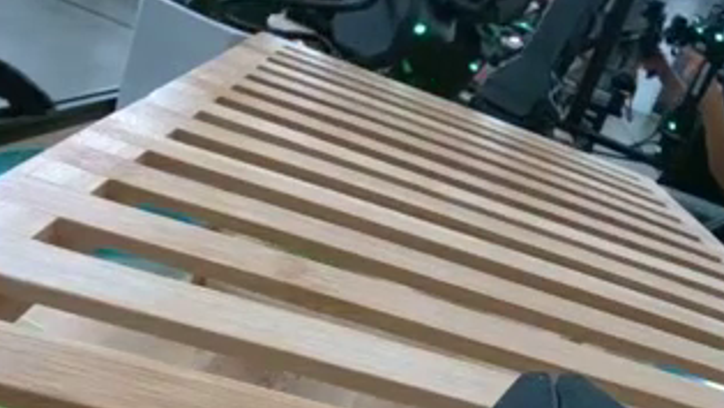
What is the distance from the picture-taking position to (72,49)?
4.182 metres

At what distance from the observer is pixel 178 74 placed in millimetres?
624

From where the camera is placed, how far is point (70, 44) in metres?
4.252

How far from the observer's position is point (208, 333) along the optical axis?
0.136 meters
